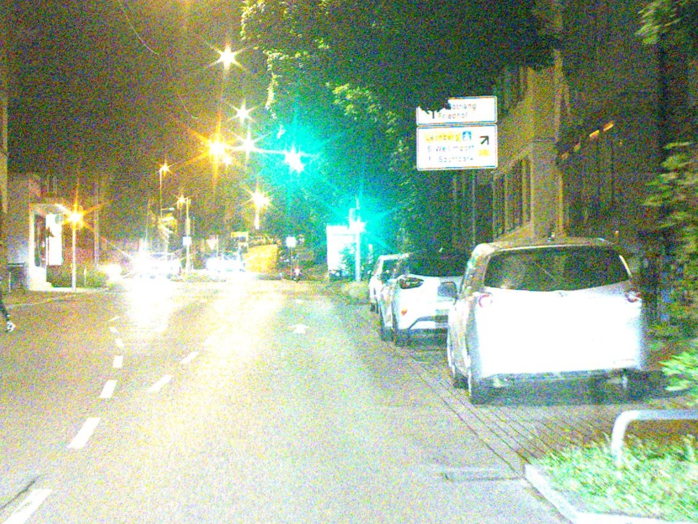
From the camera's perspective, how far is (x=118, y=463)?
15.1m

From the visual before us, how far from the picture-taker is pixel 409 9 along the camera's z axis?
38.4m

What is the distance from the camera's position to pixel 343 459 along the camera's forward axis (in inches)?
612

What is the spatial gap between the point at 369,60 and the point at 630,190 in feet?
17.5

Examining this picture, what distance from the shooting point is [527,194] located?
55.7 m

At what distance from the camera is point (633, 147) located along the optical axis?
122 ft

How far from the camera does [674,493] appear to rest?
11910 mm

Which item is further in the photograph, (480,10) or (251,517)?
(480,10)

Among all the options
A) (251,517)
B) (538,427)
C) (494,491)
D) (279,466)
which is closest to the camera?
(251,517)

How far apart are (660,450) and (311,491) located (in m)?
2.62

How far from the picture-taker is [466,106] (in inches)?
1534

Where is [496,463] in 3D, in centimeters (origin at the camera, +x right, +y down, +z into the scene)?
(104, 141, 1515)

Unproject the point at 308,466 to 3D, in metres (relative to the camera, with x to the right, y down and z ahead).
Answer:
(-0.29, 1.43, 15.03)

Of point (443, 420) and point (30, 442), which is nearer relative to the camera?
point (30, 442)

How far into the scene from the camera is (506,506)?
41.3ft

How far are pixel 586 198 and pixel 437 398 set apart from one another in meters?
22.9

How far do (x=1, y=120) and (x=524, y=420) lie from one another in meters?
47.9

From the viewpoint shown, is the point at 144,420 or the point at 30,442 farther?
the point at 144,420

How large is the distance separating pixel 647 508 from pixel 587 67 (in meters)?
33.1

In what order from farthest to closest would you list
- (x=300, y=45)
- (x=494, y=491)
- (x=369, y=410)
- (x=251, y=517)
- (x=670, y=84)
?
(x=300, y=45) > (x=670, y=84) > (x=369, y=410) > (x=494, y=491) > (x=251, y=517)

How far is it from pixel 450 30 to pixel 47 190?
4144 cm

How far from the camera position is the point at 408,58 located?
3838cm

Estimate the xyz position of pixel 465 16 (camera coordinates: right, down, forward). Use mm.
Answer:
(2086, -4359, 38345)
